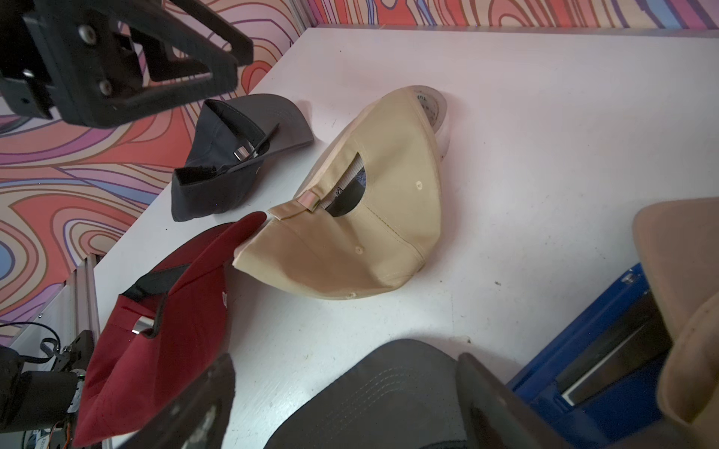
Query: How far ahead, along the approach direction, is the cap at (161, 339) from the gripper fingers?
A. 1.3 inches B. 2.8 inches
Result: B.
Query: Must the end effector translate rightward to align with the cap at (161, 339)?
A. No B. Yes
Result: A.
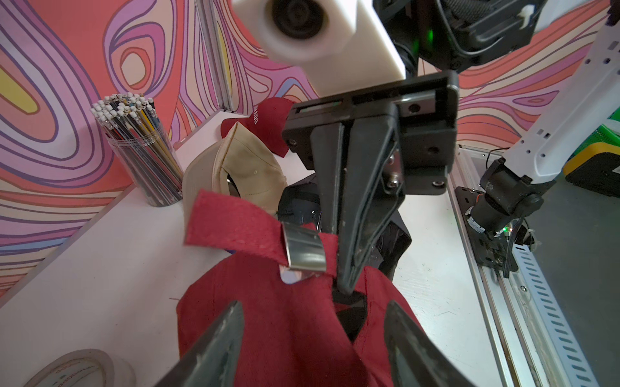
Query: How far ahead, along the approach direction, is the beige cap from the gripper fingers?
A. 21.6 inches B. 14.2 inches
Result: B.
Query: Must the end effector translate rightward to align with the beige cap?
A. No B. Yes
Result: A.
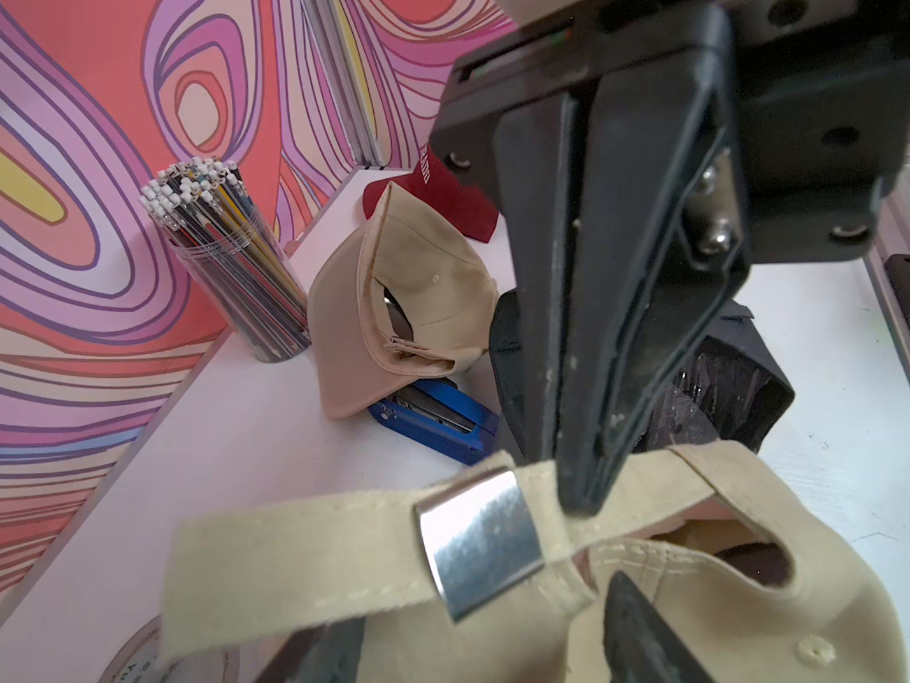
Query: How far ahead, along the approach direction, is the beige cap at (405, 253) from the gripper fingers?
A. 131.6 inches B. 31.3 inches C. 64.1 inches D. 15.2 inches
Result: D.
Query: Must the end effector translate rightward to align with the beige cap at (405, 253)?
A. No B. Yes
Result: A.
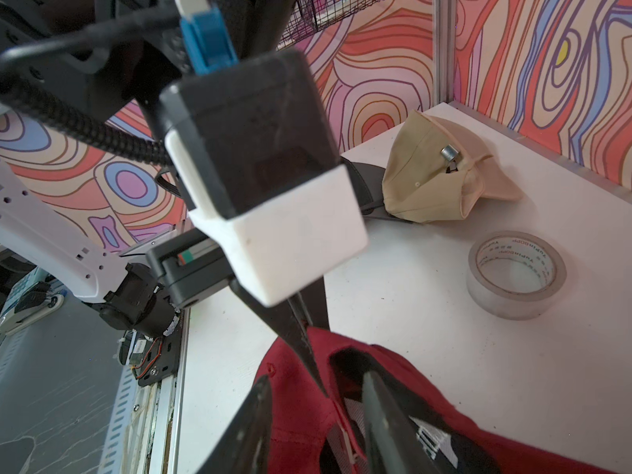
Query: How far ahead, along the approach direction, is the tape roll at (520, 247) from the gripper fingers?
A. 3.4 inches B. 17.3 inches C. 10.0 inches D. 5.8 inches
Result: C.
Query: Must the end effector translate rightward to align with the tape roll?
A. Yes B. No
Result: A.
